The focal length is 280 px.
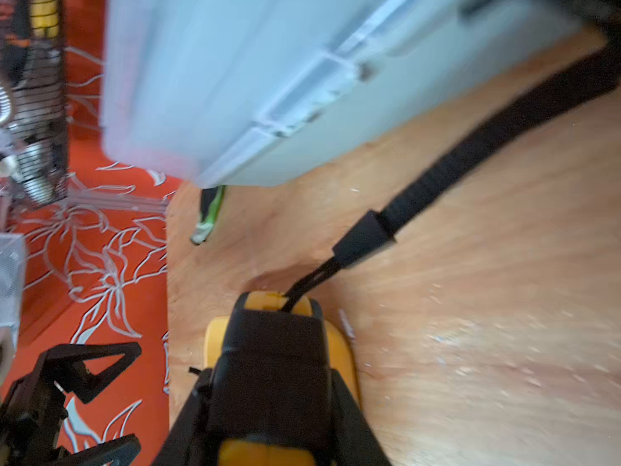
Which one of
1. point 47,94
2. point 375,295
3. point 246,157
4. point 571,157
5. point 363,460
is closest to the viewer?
point 363,460

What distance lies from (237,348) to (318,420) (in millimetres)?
27

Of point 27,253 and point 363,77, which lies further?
point 27,253

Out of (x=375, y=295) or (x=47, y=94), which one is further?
(x=47, y=94)

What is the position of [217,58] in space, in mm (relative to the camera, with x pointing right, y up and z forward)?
(-55, 97, 160)

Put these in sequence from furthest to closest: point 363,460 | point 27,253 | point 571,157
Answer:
1. point 27,253
2. point 571,157
3. point 363,460

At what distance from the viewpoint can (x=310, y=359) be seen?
0.267 ft

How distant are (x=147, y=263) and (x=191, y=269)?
0.31 metres

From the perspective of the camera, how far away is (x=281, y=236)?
388 millimetres

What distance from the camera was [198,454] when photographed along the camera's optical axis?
6.2 cm

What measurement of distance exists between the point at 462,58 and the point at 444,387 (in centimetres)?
20.4

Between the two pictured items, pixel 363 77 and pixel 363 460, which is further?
pixel 363 77

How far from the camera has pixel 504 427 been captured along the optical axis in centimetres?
19.5

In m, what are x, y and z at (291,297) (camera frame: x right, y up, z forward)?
(-0.007, -0.021, 0.100)

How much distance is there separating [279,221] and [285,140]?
6.98 inches

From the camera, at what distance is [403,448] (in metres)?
0.24

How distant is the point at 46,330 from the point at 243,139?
2.800ft

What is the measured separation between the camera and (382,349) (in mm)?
261

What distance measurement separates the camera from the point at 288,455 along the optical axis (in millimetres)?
68

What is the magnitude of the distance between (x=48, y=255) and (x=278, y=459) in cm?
98.5

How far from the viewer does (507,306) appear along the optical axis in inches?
7.70

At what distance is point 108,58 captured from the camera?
6.01 inches

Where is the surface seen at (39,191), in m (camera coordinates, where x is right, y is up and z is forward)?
(-0.517, 0.074, 0.476)
